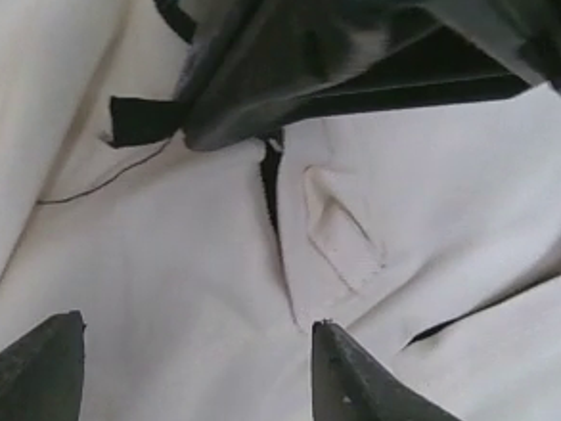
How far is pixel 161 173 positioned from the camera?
21.3cm

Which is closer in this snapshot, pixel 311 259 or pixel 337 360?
pixel 337 360

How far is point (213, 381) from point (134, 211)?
0.057 meters

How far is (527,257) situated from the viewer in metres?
0.253

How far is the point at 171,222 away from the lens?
214 mm

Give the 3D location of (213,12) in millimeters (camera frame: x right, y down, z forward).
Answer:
(-13, -38, 144)

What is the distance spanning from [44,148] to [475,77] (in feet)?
0.380

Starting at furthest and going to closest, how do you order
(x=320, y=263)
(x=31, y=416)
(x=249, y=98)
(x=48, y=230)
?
(x=320, y=263), (x=48, y=230), (x=249, y=98), (x=31, y=416)

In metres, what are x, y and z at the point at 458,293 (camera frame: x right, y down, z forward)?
(0.057, 0.027, 0.245)

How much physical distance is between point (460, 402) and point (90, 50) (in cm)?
16.1

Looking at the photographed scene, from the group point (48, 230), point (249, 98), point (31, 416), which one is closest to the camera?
point (31, 416)

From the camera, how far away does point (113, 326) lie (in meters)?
0.210

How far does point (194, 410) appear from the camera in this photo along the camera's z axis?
0.222 m

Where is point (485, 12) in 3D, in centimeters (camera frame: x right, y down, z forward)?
(2.3, -2.3, 8.7)

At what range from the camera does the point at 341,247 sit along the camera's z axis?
0.743 feet

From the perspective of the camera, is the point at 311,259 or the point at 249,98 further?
the point at 311,259

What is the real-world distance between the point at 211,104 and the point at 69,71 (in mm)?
66

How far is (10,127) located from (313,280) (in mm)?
97

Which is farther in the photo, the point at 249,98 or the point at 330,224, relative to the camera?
the point at 330,224

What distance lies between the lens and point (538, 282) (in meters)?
0.255

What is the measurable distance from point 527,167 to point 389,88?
0.106m

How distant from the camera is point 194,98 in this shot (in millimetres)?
170

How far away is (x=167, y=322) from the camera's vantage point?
0.713 feet
